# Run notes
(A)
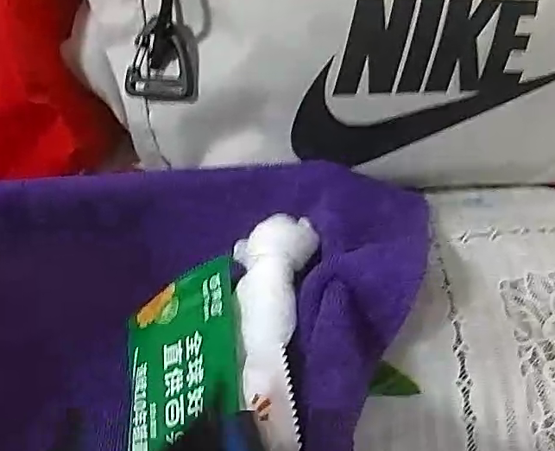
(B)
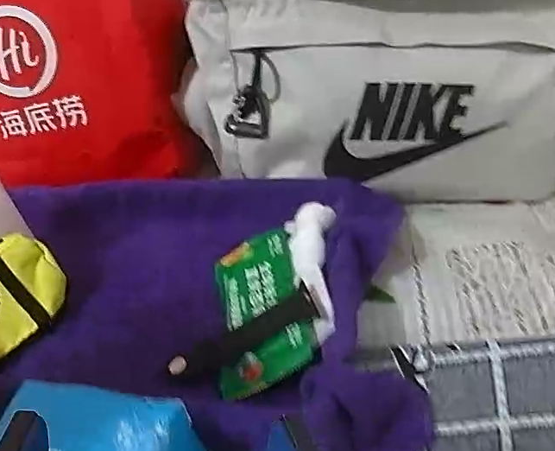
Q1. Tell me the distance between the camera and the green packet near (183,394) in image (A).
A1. 6.6 in

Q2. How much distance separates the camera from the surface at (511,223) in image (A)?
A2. 9.2 in

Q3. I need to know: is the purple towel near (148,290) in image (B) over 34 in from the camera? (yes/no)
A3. No

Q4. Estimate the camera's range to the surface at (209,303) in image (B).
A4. 13.2 in

